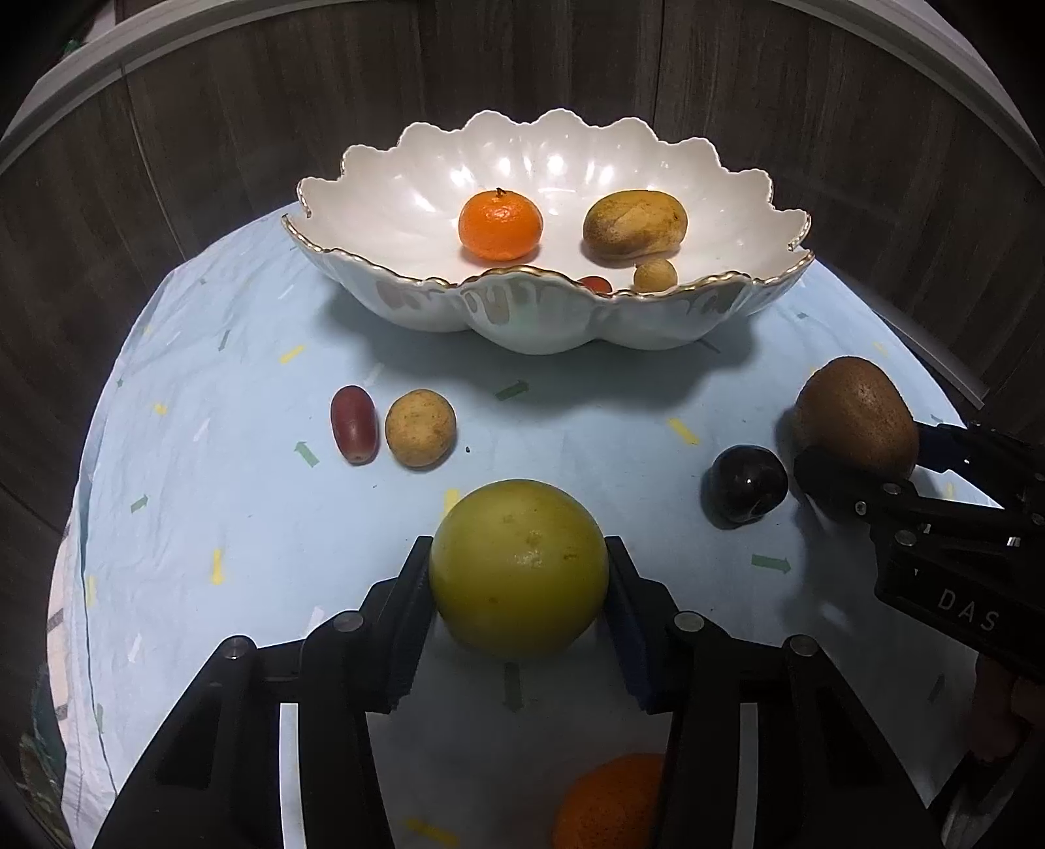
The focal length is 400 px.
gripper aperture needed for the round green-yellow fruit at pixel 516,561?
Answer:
1.7 inches
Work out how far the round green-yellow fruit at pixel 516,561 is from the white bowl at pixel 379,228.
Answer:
8.7 inches
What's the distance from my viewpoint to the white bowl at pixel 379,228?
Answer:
8.3 inches
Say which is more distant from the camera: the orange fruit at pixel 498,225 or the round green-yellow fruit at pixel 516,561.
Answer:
the orange fruit
